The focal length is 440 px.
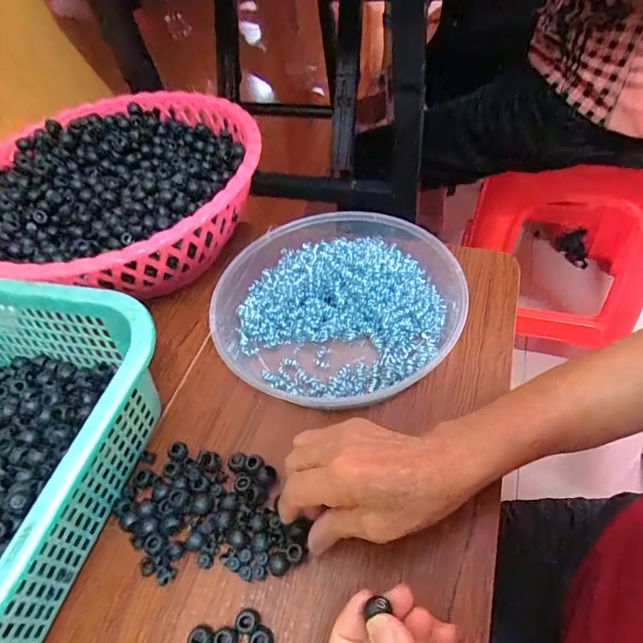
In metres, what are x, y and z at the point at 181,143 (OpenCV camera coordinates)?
(-0.161, -0.205, 0.553)

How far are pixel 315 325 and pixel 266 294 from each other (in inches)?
2.41

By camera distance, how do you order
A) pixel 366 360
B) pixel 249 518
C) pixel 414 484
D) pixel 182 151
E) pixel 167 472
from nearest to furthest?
1. pixel 414 484
2. pixel 249 518
3. pixel 167 472
4. pixel 366 360
5. pixel 182 151

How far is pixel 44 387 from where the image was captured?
371 mm

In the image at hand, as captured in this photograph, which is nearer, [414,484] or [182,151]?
[414,484]

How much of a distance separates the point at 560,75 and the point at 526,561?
2.074 ft

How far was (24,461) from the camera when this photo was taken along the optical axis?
0.32 meters

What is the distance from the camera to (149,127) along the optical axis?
55.1 centimetres

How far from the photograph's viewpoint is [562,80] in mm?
630

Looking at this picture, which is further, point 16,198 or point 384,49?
point 384,49

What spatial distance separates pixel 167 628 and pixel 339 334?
261mm

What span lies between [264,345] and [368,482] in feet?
0.66

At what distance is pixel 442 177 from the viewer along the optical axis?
2.599 feet

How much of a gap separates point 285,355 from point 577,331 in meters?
0.77

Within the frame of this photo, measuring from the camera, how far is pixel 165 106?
59.3 cm

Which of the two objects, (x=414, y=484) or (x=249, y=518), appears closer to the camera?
(x=414, y=484)

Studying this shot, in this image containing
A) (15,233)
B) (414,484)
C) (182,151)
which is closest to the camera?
(414,484)

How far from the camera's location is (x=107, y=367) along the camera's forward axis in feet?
1.28

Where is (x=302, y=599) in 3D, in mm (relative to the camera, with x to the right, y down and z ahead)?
(-12, 190, 285)

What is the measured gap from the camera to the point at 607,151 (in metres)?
0.65

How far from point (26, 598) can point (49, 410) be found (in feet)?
0.44

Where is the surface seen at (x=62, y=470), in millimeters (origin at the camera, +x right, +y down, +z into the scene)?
(-160, 93, 278)

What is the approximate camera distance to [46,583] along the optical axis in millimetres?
274
